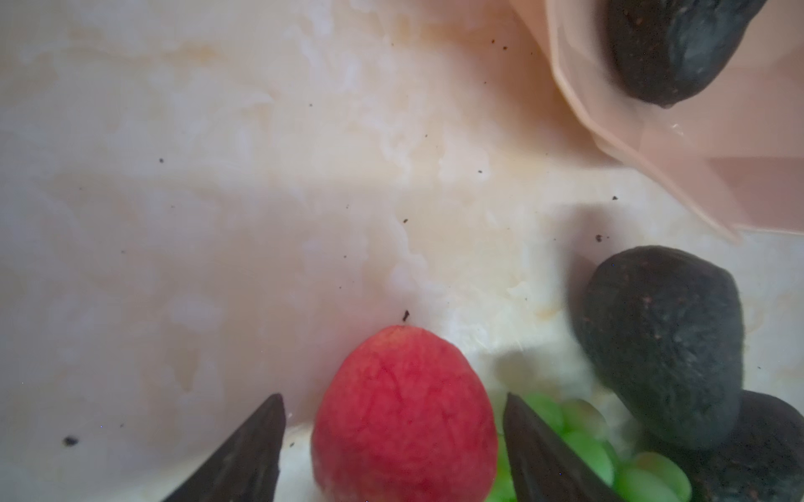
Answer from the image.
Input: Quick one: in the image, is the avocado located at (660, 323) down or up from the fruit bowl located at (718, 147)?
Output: down
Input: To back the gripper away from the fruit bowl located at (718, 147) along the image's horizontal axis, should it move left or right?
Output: left
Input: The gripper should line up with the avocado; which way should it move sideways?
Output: right
